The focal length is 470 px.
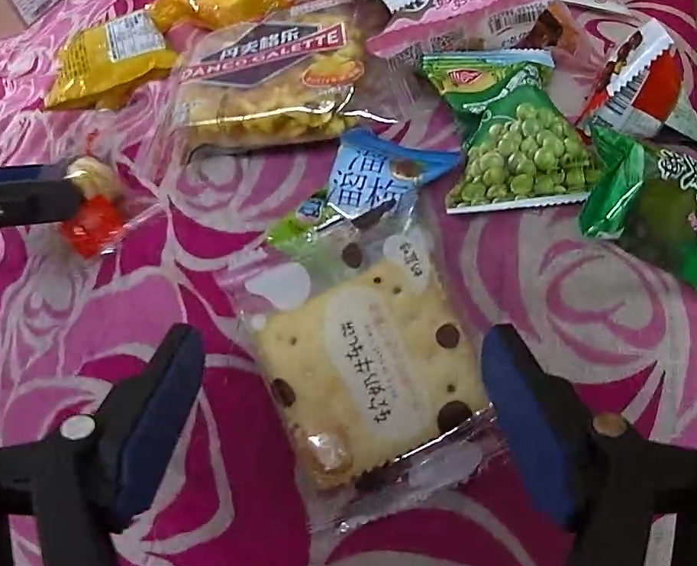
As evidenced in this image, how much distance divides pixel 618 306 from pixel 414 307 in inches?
2.64

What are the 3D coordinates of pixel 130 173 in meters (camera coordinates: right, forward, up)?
(-0.112, 0.218, 0.054)

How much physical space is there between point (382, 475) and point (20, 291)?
0.198 meters

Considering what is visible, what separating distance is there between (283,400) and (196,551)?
0.197 feet

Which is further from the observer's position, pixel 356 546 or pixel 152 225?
pixel 152 225

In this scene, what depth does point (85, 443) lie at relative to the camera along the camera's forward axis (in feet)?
0.221

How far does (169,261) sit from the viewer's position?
18.4 centimetres

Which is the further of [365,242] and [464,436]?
[365,242]

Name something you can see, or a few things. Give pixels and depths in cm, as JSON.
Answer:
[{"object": "cracker packet", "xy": [369, 380], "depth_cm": 12.9}]

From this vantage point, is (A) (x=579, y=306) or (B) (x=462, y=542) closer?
(B) (x=462, y=542)

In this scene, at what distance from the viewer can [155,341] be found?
0.549 feet

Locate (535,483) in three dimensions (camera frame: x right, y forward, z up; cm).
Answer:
(3.3, 7.4, -3.7)

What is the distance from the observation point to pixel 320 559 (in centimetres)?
11.8

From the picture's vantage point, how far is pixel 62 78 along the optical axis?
22.1cm

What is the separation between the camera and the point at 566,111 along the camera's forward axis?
0.558 feet

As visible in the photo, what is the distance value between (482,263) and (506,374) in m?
0.064

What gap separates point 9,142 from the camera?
0.937 ft

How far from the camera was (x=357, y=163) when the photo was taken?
0.153m
